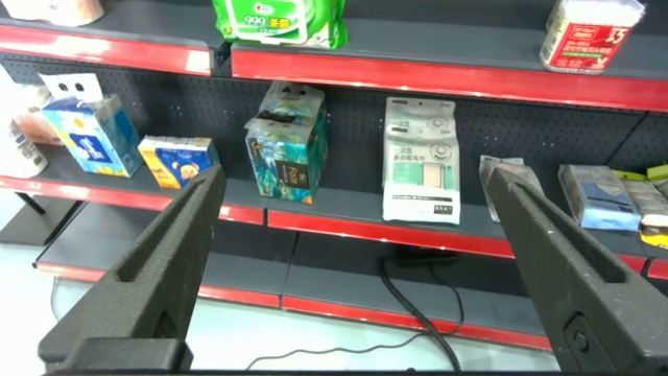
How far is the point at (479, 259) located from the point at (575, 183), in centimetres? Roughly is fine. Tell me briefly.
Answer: The point at (479, 259) and the point at (575, 183) are 42 cm apart.
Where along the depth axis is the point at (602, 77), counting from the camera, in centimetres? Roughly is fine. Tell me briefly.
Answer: The point at (602, 77) lies at roughly 46 cm from the camera.
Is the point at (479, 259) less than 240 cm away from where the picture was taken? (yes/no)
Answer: yes
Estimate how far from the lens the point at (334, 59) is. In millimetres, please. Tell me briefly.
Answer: The point at (334, 59) is at a depth of 502 mm.
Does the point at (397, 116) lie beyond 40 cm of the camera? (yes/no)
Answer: yes
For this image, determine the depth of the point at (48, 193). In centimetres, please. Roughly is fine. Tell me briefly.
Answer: From the lens, the point at (48, 193) is about 87 cm away.
